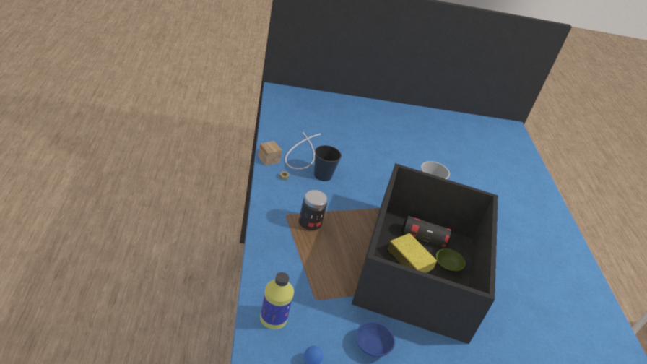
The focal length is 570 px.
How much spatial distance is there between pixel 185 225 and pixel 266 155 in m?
1.134

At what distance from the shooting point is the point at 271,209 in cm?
162.8

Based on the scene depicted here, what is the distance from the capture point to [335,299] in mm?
1419

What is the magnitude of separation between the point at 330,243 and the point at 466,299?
1.364 ft

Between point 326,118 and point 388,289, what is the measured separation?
2.835ft

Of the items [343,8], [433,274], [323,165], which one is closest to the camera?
[433,274]

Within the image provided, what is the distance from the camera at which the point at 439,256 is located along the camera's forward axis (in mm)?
1587

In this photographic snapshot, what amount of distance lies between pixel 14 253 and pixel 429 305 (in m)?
1.895

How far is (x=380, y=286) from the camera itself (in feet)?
4.439

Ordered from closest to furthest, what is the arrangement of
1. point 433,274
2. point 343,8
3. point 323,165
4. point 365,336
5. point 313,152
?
point 365,336, point 433,274, point 323,165, point 313,152, point 343,8

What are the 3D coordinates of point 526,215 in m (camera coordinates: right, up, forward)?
(0.650, -0.108, 1.833)

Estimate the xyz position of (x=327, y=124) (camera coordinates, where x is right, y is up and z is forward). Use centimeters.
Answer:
(1.4, 20.4, 202.7)

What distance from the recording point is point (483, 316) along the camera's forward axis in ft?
4.341

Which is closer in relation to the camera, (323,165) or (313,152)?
(323,165)

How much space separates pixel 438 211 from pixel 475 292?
40.9cm

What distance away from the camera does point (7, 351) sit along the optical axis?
208.3 cm

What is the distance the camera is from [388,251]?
157.4 cm

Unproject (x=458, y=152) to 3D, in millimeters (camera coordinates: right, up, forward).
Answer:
(486, 108, 2050)

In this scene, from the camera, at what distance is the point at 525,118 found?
7.557ft

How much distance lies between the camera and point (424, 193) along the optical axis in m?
1.642

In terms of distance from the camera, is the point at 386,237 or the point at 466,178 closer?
the point at 386,237

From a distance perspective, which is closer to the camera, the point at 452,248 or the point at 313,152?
the point at 452,248

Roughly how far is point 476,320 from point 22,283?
186.0 cm
